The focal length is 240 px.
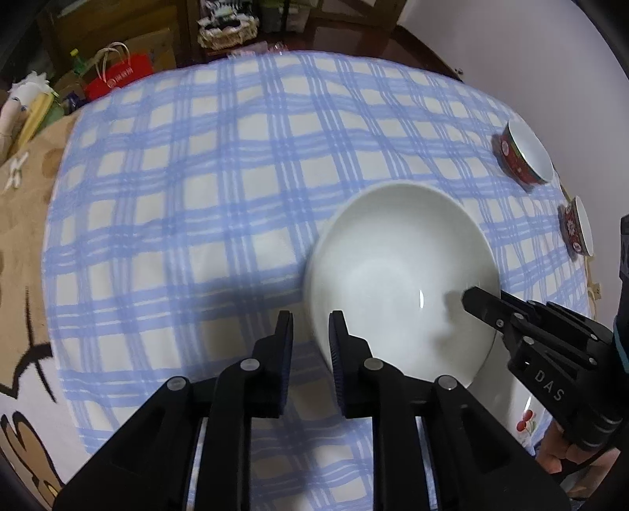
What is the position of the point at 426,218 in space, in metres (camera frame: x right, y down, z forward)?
(0.077, -0.025, 0.149)

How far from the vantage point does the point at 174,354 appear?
0.140 m

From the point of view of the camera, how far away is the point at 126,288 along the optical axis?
0.142 metres

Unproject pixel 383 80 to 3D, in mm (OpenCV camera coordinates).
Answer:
(97, -236, 253)

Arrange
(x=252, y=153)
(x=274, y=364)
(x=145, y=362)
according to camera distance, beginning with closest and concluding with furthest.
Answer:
(x=274, y=364) → (x=145, y=362) → (x=252, y=153)

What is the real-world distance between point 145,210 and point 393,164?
0.731 feet

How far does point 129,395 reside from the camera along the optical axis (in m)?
0.122

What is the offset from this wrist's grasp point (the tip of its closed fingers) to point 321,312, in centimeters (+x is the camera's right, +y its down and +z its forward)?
(0.6, -0.2, 0.9)

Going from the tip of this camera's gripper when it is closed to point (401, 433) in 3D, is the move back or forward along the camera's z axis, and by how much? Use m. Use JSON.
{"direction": "back", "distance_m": 0.084}

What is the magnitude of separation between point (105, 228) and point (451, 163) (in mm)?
352

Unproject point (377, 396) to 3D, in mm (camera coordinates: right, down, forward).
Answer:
(20, 43, 63)

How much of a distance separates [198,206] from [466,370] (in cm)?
23.4

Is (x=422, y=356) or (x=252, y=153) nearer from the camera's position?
(x=422, y=356)

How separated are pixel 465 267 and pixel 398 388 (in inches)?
4.99

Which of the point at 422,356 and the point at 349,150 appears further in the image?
the point at 349,150

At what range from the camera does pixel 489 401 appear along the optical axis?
16.3cm

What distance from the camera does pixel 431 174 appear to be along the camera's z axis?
0.688ft

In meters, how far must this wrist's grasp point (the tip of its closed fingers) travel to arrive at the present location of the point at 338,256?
0.044

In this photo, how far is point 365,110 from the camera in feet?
0.755

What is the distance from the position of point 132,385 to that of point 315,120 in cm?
28.1

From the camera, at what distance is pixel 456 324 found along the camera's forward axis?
152mm

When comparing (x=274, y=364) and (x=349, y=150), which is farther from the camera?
(x=349, y=150)

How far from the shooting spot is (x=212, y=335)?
151 mm

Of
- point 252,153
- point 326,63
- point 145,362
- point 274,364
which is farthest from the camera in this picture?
point 326,63

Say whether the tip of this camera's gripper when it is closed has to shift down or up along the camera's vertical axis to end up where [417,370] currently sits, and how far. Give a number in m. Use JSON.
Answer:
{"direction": "down", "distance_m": 0.047}

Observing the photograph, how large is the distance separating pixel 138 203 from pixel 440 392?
9.16 inches

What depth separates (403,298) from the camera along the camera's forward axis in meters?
0.171
